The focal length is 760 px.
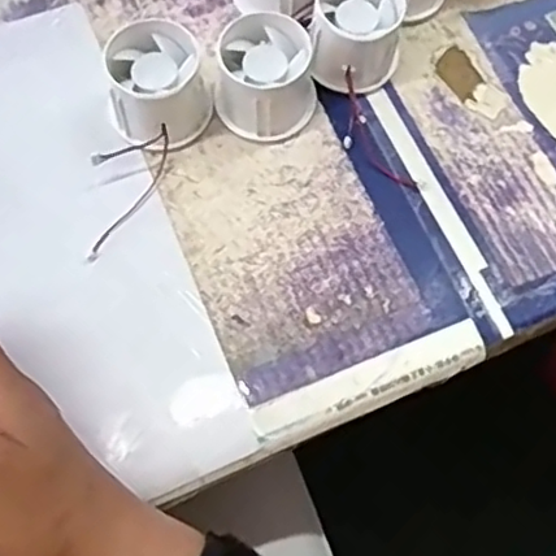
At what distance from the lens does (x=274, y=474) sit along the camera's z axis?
1.538 ft

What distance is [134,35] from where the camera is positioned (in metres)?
0.399

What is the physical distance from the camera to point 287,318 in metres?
0.394

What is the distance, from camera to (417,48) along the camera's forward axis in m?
0.453

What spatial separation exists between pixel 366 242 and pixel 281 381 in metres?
0.087

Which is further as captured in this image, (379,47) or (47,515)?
(379,47)

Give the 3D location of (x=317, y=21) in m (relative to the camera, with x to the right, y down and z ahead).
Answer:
(0.022, -0.142, 0.407)

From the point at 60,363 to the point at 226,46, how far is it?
0.608 ft

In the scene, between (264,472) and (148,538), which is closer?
(148,538)

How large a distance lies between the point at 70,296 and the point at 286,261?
11.3cm

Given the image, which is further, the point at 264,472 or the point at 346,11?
the point at 264,472

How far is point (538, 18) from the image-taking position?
0.468 m

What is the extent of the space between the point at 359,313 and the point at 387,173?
0.084m

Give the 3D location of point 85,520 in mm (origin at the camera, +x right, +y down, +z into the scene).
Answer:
(-73, 91, 307)

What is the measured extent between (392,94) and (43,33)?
0.215 m

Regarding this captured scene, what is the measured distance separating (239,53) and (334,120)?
67 millimetres

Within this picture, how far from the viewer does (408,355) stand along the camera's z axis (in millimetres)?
386

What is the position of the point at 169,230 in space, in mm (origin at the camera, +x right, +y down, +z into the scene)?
(-58, -26, 409)

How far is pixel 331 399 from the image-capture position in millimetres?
379

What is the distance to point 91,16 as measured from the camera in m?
0.459

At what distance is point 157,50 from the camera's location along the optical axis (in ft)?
1.329

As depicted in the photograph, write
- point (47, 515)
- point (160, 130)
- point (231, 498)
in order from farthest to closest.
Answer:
1. point (231, 498)
2. point (160, 130)
3. point (47, 515)

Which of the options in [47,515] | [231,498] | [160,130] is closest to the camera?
[47,515]
